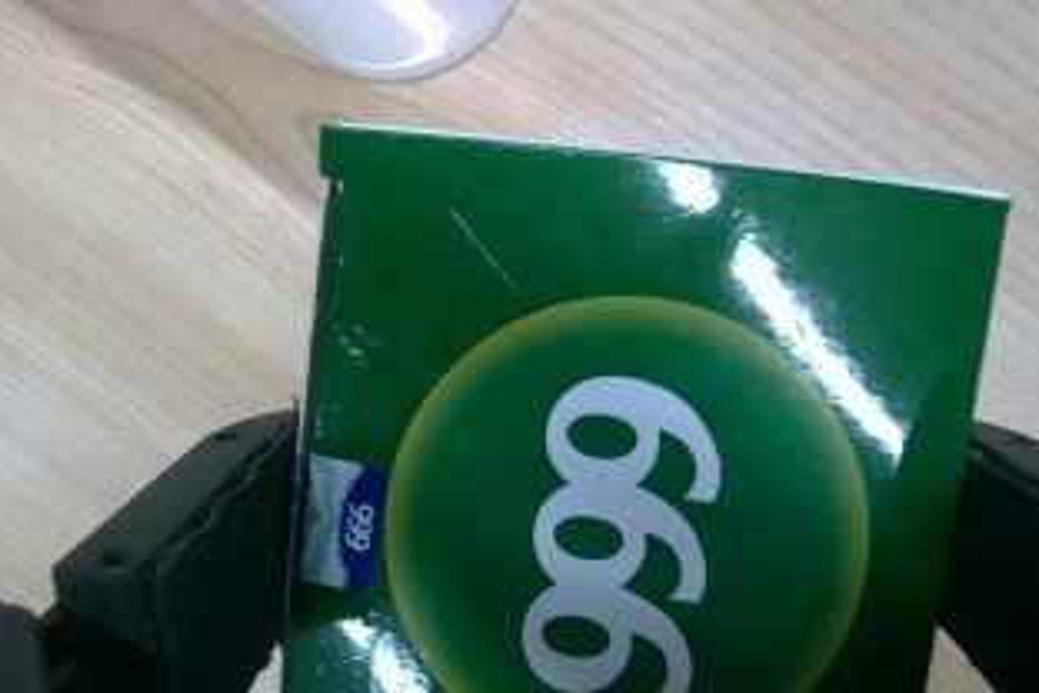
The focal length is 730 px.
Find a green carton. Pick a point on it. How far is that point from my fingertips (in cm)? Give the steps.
Where the fingertips would meet: pixel (598, 441), depth: about 11.2 cm
Green carton: pixel (671, 264), depth: about 7.2 cm
Forward = object depth - fingertip depth = 7.2 - 11.2 = -4.0 cm
Right of the fingertips: about 0.4 cm
Down from the fingertips: about -2.0 cm
Distance = sqrt(forward^2 + right^2 + down^2) = sqrt((-4.0)^2 + 0.4^2 + (-2.0)^2) = 4.5 cm
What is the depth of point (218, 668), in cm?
7.0
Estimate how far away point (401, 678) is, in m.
0.077
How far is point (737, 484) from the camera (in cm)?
7.3
